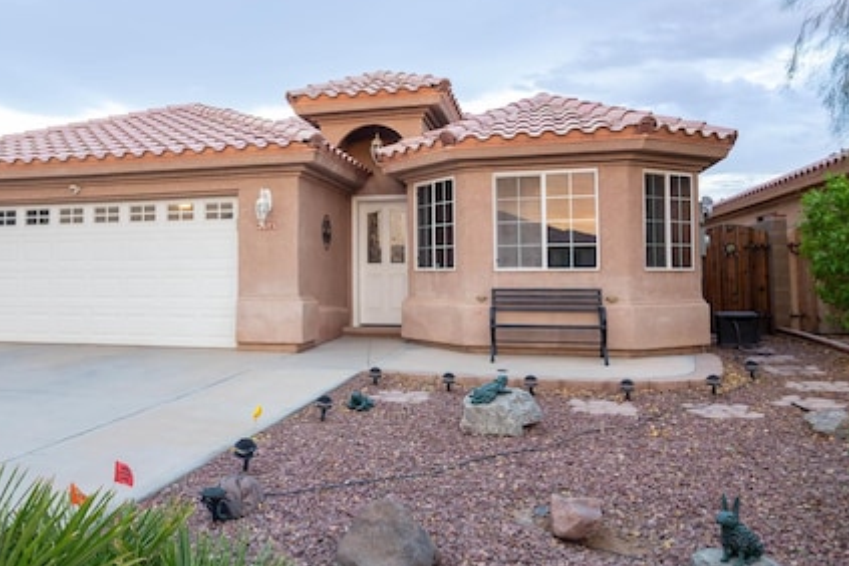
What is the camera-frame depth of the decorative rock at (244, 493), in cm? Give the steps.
Edge pixels: (231, 475), (245, 517)
True size parallel to the image plane ~ 27.3 cm
Apparent size = sqrt((245 - 231)**2 + (517 - 475)**2) = 44 px
Focal length ~ 660 px
Depth = focal length * true size / apparent size = 660 * 27.3 / 44 = 409.5 cm
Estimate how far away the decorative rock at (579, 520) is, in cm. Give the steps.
Edge pixels: (548, 517), (603, 517)
True size parallel to the image plane ~ 29.9 cm
Apparent size = 603 - 548 = 55 px
Depth = focal length * true size / apparent size = 660 * 29.9 / 55 = 358.8 cm
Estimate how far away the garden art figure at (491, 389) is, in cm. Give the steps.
Edge pixels: (468, 401), (508, 379)
True size parallel to the image plane ~ 41.5 cm
Apparent size = sqrt((508 - 468)**2 + (401 - 379)**2) = 46 px
Depth = focal length * true size / apparent size = 660 * 41.5 / 46 = 595.4 cm
